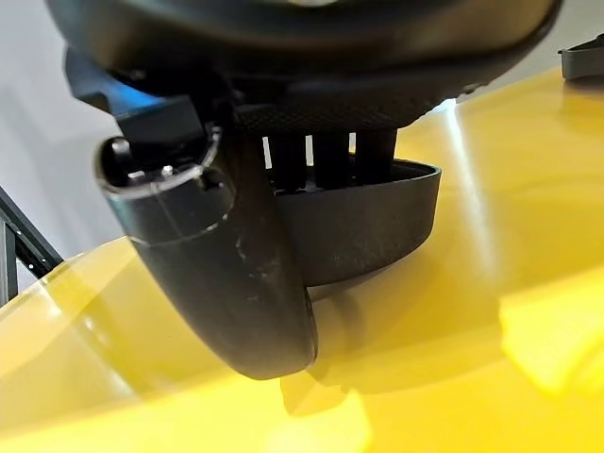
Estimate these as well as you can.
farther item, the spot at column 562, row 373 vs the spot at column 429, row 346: the spot at column 429, row 346
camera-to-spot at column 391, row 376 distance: 9.0 cm
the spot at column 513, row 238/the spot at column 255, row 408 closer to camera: the spot at column 255, row 408
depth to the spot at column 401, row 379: 8.7 cm
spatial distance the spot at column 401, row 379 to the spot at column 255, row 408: 5.2 cm
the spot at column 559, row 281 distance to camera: 9.5 cm
